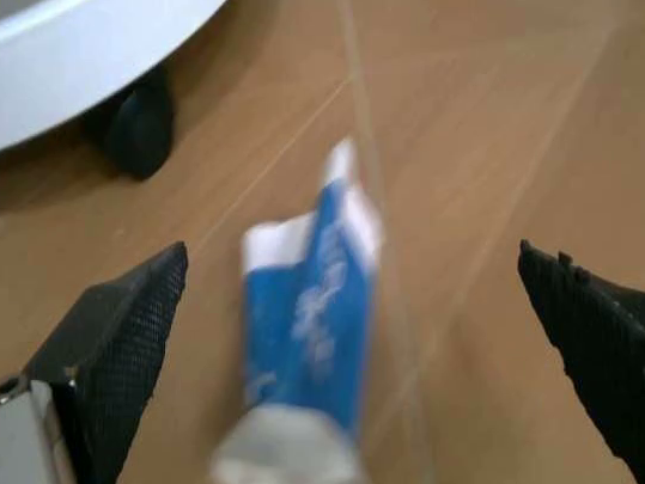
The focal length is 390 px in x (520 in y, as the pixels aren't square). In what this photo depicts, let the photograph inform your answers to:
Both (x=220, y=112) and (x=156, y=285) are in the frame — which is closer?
(x=156, y=285)

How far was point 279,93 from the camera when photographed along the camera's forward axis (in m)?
0.32

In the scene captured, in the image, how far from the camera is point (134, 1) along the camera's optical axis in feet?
0.73

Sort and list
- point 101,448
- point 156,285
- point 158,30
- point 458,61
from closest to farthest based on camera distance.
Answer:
point 101,448
point 156,285
point 158,30
point 458,61

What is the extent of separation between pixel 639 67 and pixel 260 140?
0.917 feet

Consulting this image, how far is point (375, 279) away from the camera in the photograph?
0.23 m

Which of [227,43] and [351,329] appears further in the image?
[227,43]

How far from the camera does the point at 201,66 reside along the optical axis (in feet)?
1.14

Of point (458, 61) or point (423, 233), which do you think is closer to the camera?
point (423, 233)

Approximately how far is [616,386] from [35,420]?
11.6cm

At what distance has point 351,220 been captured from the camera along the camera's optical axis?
19.9 cm

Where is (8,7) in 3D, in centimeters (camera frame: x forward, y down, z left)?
(20.2, -9.5, 16.9)

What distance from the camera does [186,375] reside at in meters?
0.21

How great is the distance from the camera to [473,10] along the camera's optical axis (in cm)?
34.0

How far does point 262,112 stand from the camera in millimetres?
308

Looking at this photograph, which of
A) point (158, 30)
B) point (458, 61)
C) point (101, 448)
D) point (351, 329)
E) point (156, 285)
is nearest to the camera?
point (101, 448)

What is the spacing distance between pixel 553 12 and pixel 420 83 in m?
0.13

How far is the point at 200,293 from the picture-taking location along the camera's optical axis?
0.24 metres

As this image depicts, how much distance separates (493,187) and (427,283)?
7.1 centimetres

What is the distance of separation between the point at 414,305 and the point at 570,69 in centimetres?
19.6

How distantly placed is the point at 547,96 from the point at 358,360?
0.680 ft

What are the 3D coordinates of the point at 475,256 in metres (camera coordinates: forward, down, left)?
(0.227, 0.006, -0.090)

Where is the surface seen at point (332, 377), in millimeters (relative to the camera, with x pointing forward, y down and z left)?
(171, 45, -4)
